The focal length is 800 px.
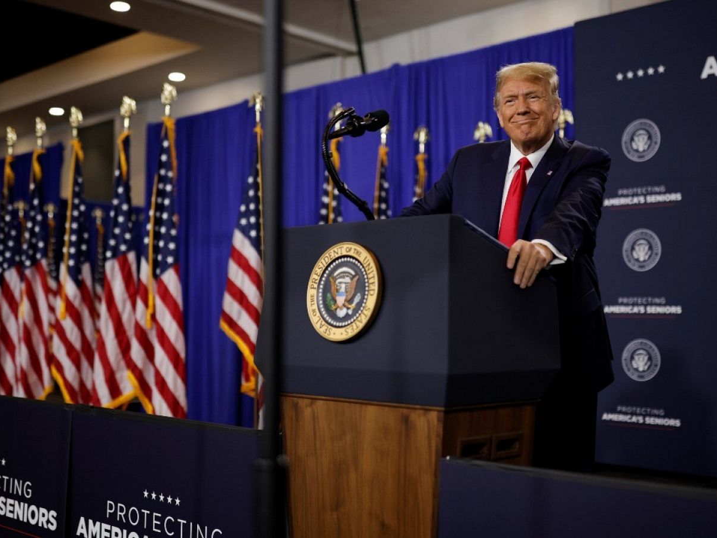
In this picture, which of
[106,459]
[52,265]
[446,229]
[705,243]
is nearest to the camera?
[446,229]

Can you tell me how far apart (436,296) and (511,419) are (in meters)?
0.35

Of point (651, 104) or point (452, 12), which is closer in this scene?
point (651, 104)

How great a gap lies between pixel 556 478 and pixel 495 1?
578cm

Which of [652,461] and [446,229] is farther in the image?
[652,461]

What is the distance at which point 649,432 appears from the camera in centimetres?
408

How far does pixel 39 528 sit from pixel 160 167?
4.35 metres

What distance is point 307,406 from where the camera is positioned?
163 centimetres

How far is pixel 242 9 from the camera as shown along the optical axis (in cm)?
687

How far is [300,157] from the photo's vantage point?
293 inches

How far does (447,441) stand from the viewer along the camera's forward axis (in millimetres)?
1421

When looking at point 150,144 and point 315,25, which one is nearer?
point 315,25

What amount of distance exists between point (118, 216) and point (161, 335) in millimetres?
1126

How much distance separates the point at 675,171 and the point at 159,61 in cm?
556

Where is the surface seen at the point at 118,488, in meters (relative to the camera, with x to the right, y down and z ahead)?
(-0.60, 0.55, 2.04)

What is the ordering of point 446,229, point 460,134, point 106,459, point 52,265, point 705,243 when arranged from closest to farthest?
point 446,229 → point 106,459 → point 705,243 → point 460,134 → point 52,265

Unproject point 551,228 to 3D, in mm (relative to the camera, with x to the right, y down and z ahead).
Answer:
(401, -84, 1651)

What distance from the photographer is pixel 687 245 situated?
400cm

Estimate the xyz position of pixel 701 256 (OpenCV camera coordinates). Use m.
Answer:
(1.73, -0.06, 3.95)

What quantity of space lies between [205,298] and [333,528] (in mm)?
6714

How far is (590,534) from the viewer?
124 cm

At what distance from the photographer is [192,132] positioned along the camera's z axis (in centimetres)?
841

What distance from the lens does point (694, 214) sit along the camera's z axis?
13.1 ft
